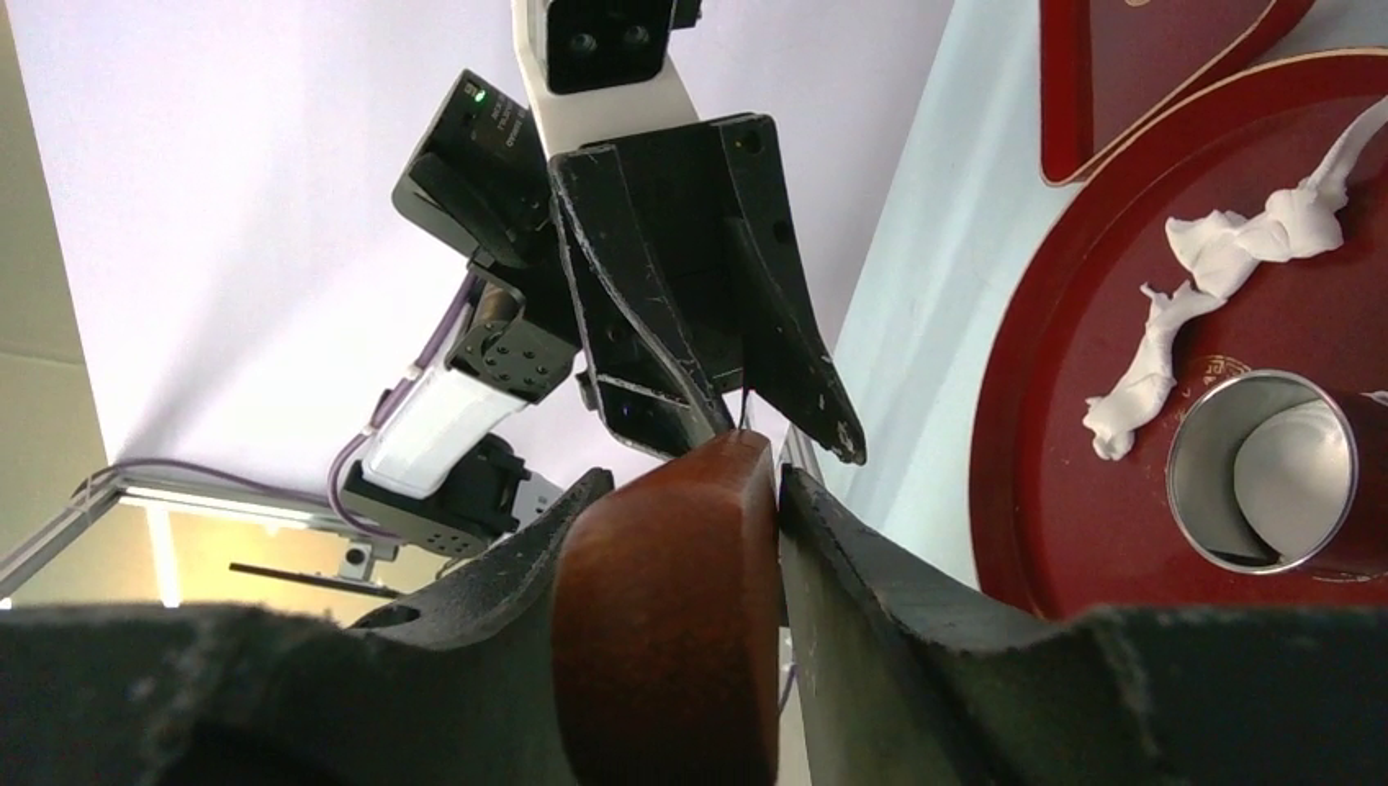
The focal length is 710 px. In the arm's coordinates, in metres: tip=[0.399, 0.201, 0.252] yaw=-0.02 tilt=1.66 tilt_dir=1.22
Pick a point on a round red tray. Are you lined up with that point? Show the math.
Round red tray: pixel (1082, 544)
Going straight down, the gripper lands: right of the image
Error right in the image ≈ -0.105 m
Error up in the image ≈ 0.155 m
Image right, in the arm's axes = (cos(yaw), sin(yaw)) = (cos(-0.02), sin(-0.02)) = (1.000, -0.020)
Image up, in the arm's axes = (-sin(yaw), cos(yaw)) = (0.020, 1.000)
Move = error right × image right + error up × image up = -0.105 × (1.000, -0.020) + 0.155 × (0.020, 1.000) = (-0.102, 0.157) m
Goal = tip + move = (0.399, 0.201) + (-0.102, 0.157) = (0.297, 0.358) m
Distance to move = √((-0.102)² + 0.157²) = 0.187 m
Lined up (within 0.02 m)? 0.187 ≥ 0.02, so no
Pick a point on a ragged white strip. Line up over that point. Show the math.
Ragged white strip: pixel (1226, 244)
Going straight down, the gripper lands: right of the image
Error right in the image ≈ 0.054 m (as if seen from straight overhead; perspective puts the point's pixel left of the landing spot)
Error up in the image ≈ 0.172 m
Image right, in the arm's axes = (cos(yaw), sin(yaw)) = (cos(-0.02), sin(-0.02)) = (1.000, -0.020)
Image up, in the arm's axes = (-sin(yaw), cos(yaw)) = (0.020, 1.000)
Move = error right × image right + error up × image up = 0.054 × (1.000, -0.020) + 0.172 × (0.020, 1.000) = (0.057, 0.171) m
Goal = tip + move = (0.399, 0.201) + (0.057, 0.171) = (0.456, 0.372) m
Distance to move = √(0.057² + 0.171²) = 0.180 m
Lined up to begin with (within 0.02 m)? 0.180 ≥ 0.02, so no
